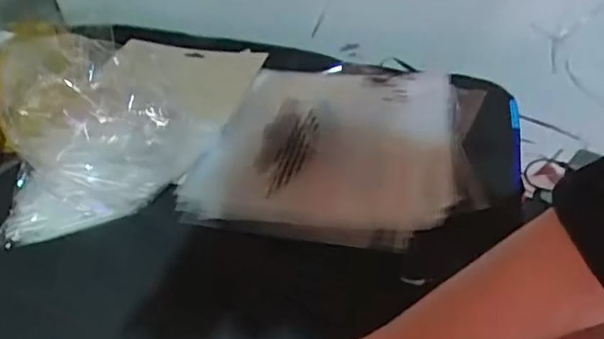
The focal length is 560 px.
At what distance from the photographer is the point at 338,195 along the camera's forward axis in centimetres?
49.6

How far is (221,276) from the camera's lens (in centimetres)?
44.4

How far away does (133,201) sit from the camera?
479 mm

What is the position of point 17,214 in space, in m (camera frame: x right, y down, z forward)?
(-0.254, 0.040, 0.497)

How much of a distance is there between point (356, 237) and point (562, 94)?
50.8 centimetres

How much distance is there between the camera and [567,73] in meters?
0.781

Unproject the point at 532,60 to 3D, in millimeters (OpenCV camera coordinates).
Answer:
(313, -148, 753)

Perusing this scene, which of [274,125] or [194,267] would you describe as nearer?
[194,267]

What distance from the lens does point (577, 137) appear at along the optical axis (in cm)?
84.8

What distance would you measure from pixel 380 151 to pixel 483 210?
120 mm

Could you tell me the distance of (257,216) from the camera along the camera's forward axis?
479mm

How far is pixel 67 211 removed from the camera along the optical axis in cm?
48.5

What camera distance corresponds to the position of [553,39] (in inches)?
28.78

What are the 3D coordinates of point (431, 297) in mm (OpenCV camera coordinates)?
(83, 82, 355)

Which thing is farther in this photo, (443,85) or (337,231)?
(443,85)

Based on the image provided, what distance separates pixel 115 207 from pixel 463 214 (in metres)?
0.292

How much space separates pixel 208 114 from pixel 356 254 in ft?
0.748

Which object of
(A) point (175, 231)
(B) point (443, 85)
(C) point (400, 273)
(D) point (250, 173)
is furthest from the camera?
(B) point (443, 85)

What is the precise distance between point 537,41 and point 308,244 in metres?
0.471

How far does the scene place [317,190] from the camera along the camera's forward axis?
0.498 m

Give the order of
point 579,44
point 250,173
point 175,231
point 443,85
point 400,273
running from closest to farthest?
point 400,273, point 175,231, point 250,173, point 443,85, point 579,44
